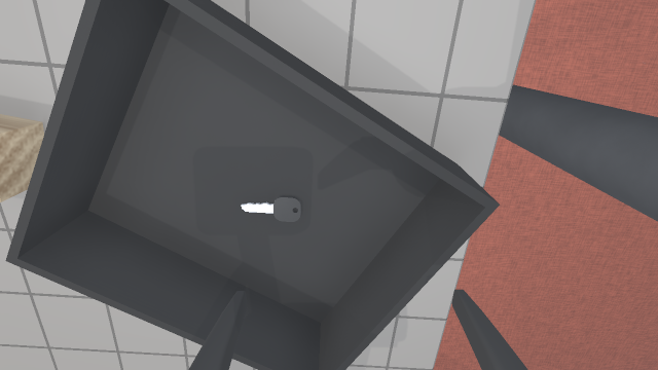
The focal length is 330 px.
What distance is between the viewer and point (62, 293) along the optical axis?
0.269 meters

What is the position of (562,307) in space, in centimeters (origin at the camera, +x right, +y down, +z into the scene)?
(102.5, 53.8, 146.3)

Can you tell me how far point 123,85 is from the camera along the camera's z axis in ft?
0.615

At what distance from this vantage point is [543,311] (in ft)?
4.830

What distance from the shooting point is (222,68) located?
19.8 cm

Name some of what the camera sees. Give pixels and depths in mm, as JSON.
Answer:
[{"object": "key", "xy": [278, 208], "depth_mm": 231}, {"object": "bin", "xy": [213, 148], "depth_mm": 217}]

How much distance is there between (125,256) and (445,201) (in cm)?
21.1

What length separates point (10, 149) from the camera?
0.194 m

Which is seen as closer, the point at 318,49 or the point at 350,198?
the point at 318,49

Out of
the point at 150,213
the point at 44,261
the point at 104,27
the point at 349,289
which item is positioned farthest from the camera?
the point at 349,289

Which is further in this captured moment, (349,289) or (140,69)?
(349,289)

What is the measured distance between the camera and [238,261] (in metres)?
0.252

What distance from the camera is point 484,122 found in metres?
0.213

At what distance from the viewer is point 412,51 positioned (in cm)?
19.7

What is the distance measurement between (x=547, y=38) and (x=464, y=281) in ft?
3.100

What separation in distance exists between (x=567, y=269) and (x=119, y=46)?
1689 millimetres

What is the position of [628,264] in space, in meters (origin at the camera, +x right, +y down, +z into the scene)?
(1.232, 0.328, 1.372)

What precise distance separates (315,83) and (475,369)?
1883mm
